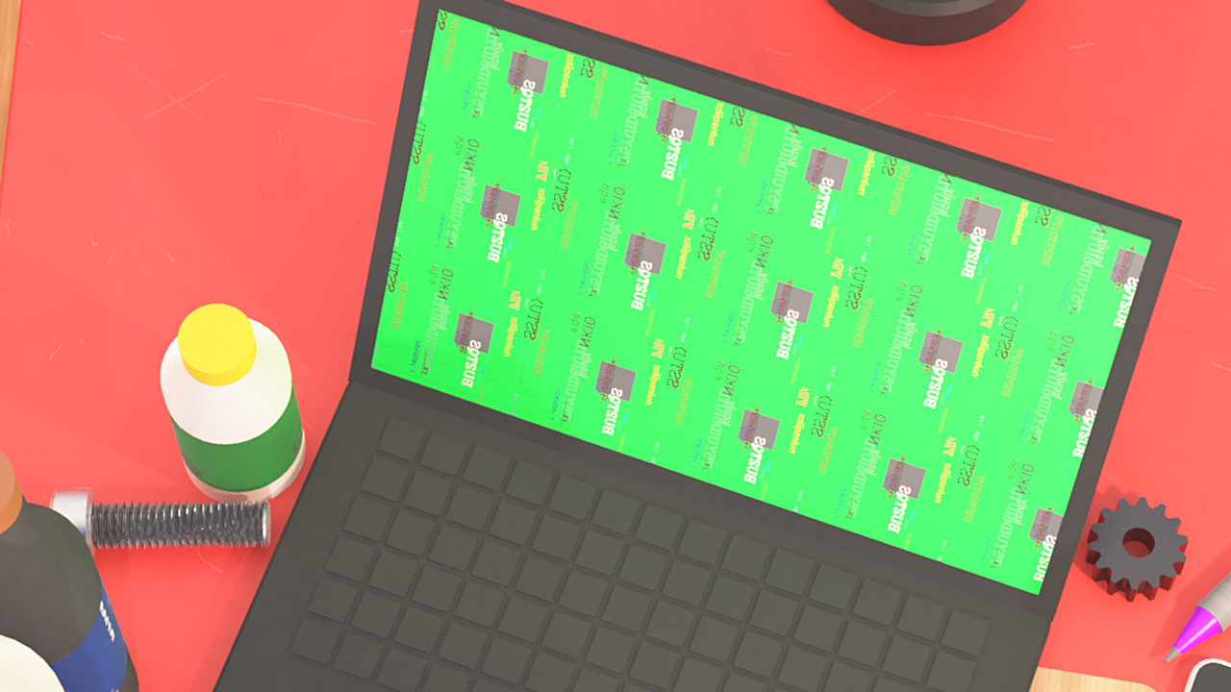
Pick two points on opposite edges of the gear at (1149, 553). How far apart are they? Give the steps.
Actual size ~ 4.1 cm
Endpoints: (1089, 533), (1183, 564)
Size in pixels = sqrt((1183 - 1089)**2 + (564 - 533)**2) = 99 px
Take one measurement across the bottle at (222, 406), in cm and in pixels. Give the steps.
Actual size ~ 5.1 cm
Endpoints: (170, 419), (293, 389)
Size in pixels = sqrt((293 - 170)**2 + (419 - 389)**2) = 127 px
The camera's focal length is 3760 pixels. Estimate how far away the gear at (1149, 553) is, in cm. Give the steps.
Distance from the camera = focal length * actual size / size in pixels = 3760 * 4.1 / 99 = 155.7 cm
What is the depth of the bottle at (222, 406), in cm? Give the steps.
Distance from the camera = focal length * actual size / size in pixels = 3760 * 5.1 / 127 = 151.0 cm
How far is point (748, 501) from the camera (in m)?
1.55
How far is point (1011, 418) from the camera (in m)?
1.49
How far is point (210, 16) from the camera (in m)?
1.67
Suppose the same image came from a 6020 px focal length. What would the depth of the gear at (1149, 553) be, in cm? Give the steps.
Distance from the camera = focal length * actual size / size in pixels = 6020 * 4.1 / 99 = 249.3 cm
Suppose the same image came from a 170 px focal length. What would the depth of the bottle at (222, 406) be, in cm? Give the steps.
Distance from the camera = focal length * actual size / size in pixels = 170 * 5.1 / 127 = 6.8 cm
